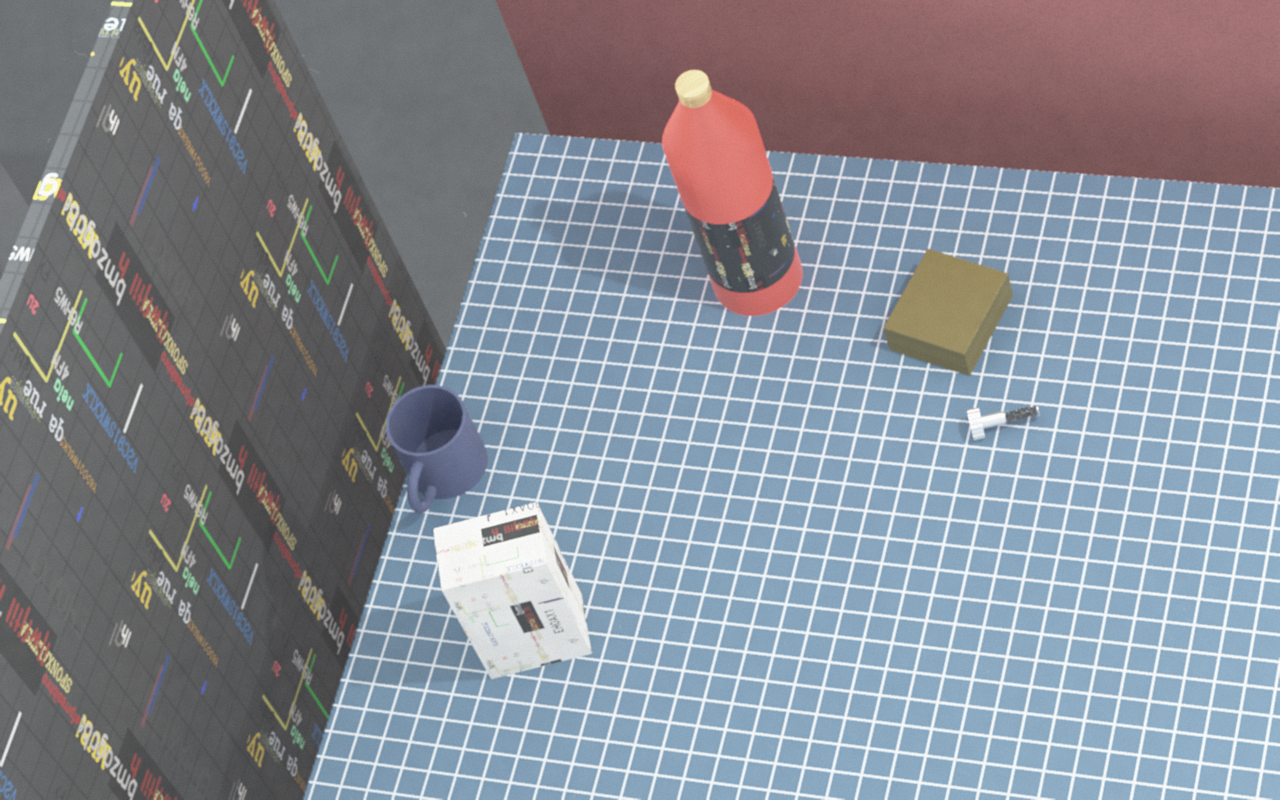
Depth to the mug seen at x=435, y=444, please. Give it in centimeters.
Answer:
319
Depth to the spot at x=1007, y=192, please. Give it in centimeters.
Answer:
320
Depth to the box seen at x=948, y=311, please. Give it in centimeters.
Answer:
309
Depth to the bolt seen at x=996, y=419, please. Give it in centimeters.
Answer:
304
Depth to the bottle seen at x=731, y=199, please. Give it in centimeters.
Answer:
303
Depth to the spot at x=999, y=313, please. Give it in centimeters.
Answer:
312
Guess how far the spot at x=502, y=539 is from the lens. Give it in centimeters.
Answer:
291
